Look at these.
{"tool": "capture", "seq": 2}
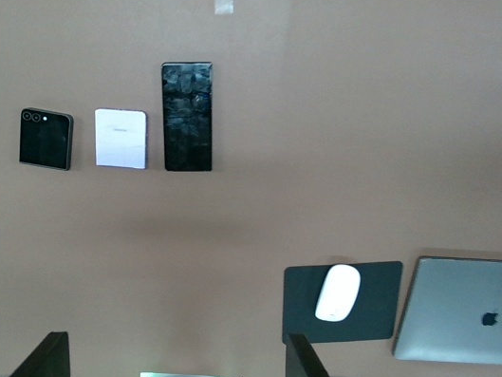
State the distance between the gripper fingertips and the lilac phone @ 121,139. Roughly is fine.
About 17 in
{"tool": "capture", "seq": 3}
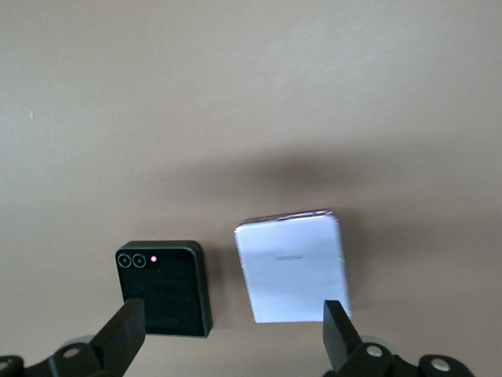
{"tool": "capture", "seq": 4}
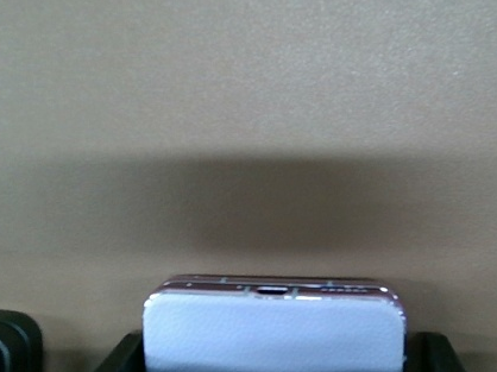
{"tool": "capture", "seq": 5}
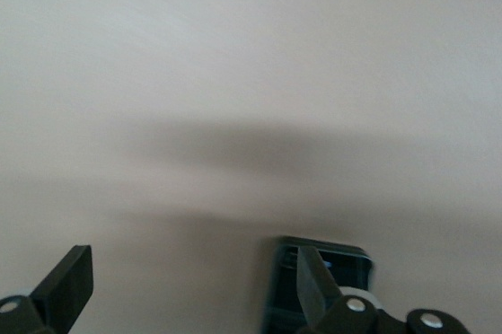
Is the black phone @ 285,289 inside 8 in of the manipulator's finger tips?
Yes
